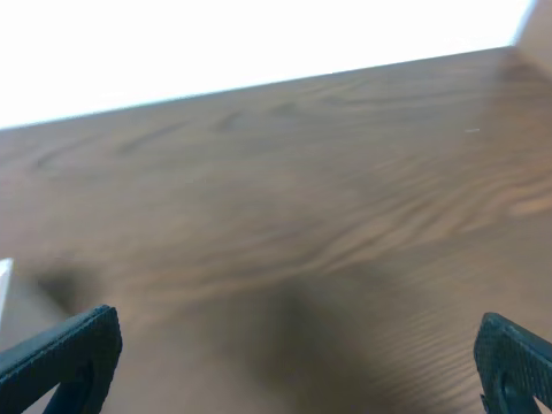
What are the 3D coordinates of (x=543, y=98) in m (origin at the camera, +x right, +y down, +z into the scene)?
(0.420, -0.171, 0.562)

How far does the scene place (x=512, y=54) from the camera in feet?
2.15

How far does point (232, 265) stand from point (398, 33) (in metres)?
0.47

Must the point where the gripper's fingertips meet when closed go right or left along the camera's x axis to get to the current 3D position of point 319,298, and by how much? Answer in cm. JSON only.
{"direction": "right", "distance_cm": 3.7}

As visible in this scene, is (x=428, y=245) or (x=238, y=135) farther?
(x=238, y=135)

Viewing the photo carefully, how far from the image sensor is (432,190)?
44.0 centimetres

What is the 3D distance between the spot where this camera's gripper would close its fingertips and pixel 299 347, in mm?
245

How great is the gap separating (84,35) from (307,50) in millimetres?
304

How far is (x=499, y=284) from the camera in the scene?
355mm

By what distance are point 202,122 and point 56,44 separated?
7.80 inches

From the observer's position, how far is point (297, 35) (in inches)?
21.49

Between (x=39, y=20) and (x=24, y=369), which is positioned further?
(x=39, y=20)

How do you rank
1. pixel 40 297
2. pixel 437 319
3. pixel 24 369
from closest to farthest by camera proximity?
pixel 24 369 < pixel 437 319 < pixel 40 297

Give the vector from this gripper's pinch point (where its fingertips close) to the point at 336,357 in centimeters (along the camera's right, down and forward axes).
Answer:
(4.8, 9.4, 22.1)

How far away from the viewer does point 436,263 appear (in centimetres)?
37.3

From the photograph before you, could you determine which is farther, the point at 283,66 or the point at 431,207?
the point at 283,66

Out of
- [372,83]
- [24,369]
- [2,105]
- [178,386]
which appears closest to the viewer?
[24,369]

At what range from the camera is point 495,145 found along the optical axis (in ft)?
1.61

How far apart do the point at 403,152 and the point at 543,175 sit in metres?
0.17

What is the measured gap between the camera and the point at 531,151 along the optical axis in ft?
1.58

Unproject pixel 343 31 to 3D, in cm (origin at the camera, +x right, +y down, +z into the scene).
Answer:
(10.3, -26.8, 56.2)

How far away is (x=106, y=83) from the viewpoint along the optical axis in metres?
0.52

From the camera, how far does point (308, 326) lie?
1.099 feet

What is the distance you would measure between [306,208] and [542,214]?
27.0cm

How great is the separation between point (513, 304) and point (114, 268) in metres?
0.39

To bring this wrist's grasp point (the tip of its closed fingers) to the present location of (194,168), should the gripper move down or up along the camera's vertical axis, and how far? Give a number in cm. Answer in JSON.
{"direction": "up", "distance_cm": 8.3}

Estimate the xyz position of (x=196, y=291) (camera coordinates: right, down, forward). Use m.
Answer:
(-0.076, 0.081, 0.362)
